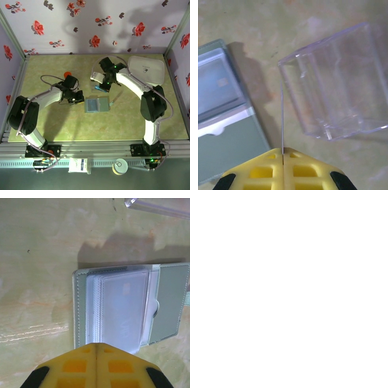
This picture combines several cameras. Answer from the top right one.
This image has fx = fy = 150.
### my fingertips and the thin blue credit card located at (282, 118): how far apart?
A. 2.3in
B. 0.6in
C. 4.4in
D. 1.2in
C

